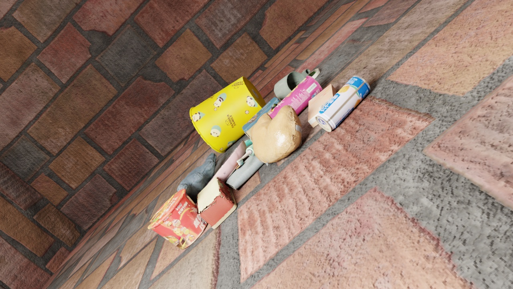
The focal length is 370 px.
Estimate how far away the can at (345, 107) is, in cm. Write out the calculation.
Opposite edges: (365, 80), (320, 126)
Actual size ≈ 14.7 cm
Size in pixels = √((365 - 320)² + (126 - 80)²) = 64 px
Depth = focal length × actual size / size in pixels = 370 × 14.7 / 64 = 85.0 cm
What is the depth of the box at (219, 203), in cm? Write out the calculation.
Opposite edges: (229, 188), (201, 217)
Actual size ≈ 10.7 cm
Size in pixels = √((229 - 201)² + (217 - 188)²) = 40 px
Depth = focal length × actual size / size in pixels = 370 × 10.7 / 40 = 99.0 cm
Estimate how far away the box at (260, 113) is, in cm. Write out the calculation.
Opposite edges: (275, 97), (245, 133)
Actual size ≈ 17.2 cm
Size in pixels = √((275 - 245)² + (133 - 97)²) = 47 px
Depth = focal length × actual size / size in pixels = 370 × 17.2 / 47 = 135.4 cm
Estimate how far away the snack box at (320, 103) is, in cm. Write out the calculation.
Opposite edges: (331, 84), (309, 123)
Actual size ≈ 12.3 cm
Size in pixels = √((331 - 309)² + (123 - 84)²) = 45 px
Depth = focal length × actual size / size in pixels = 370 × 12.3 / 45 = 101.1 cm
